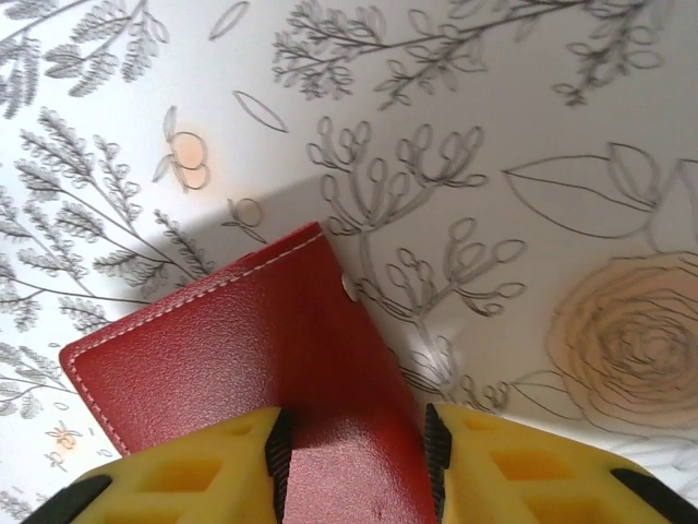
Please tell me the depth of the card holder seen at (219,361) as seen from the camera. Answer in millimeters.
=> 95 millimeters
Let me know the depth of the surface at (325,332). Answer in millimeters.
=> 91 millimeters
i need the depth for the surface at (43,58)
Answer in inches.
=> 4.1 inches
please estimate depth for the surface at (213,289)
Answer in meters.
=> 0.090 meters
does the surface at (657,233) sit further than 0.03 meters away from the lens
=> Yes
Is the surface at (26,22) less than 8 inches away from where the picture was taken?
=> Yes
